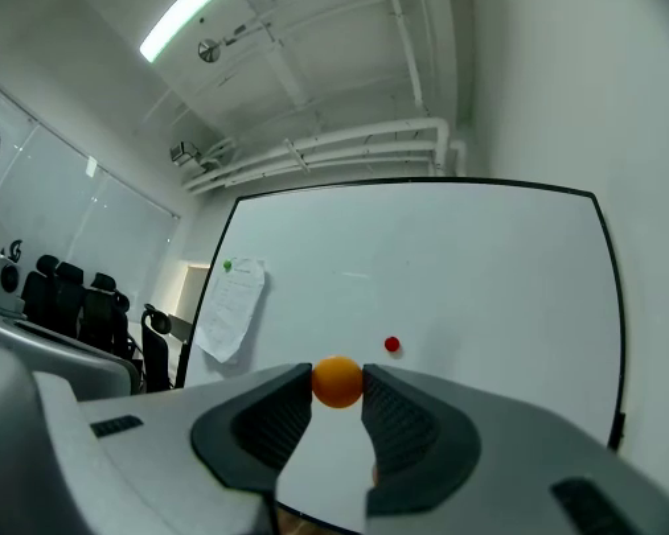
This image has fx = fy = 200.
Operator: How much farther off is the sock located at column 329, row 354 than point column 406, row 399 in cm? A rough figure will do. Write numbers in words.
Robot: not in this picture
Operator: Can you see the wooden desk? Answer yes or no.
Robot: no
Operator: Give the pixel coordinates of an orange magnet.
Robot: column 339, row 382
